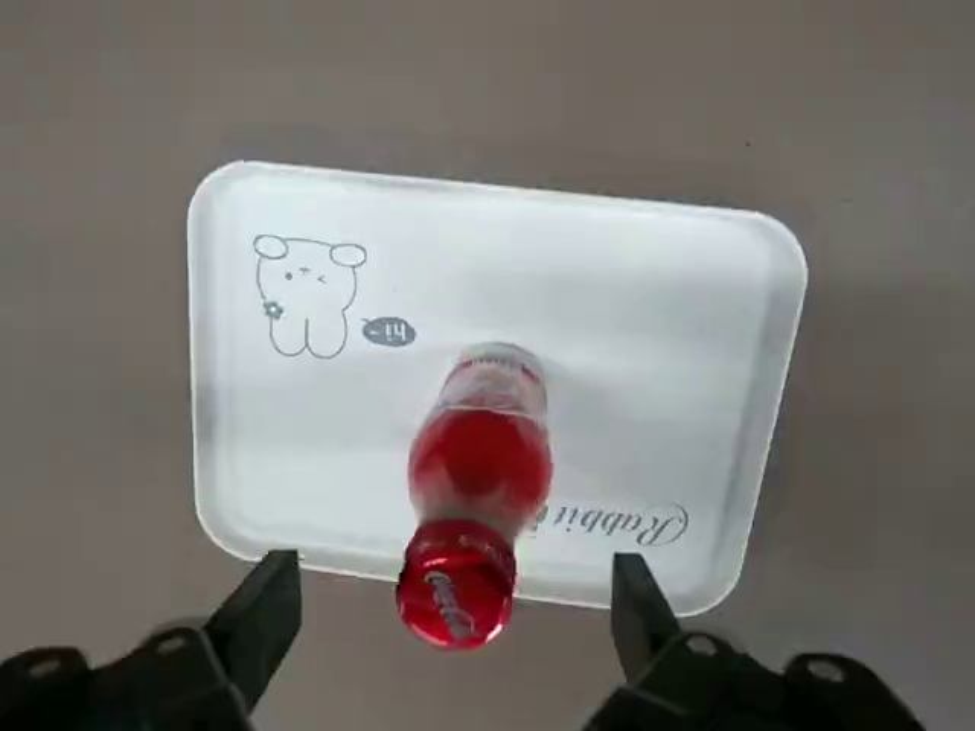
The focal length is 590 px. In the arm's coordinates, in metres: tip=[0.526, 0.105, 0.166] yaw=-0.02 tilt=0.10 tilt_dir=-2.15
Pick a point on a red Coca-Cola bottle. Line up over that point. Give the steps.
Red Coca-Cola bottle: at (465, 488)
Going straight down, the gripper lands at: (458, 565)
Error right in the image ≈ 0.001 m
Error up in the image ≈ 0.015 m
Image right, in the arm's axes = (cos(yaw), sin(yaw)) = (cos(-0.02), sin(-0.02)) = (1.000, -0.020)
Image up, in the arm's axes = (-sin(yaw), cos(yaw)) = (0.020, 1.000)
Move = error right × image right + error up × image up = 0.001 × (1.000, -0.020) + 0.015 × (0.020, 1.000) = (0.001, 0.015) m
New position = tip + move = (0.526, 0.105) + (0.001, 0.015) = (0.527, 0.120) m
Length of the move = √(0.001² + 0.015²) = 0.015 m
Already lined up (within 0.02 m)? 0.015 < 0.02, so yes
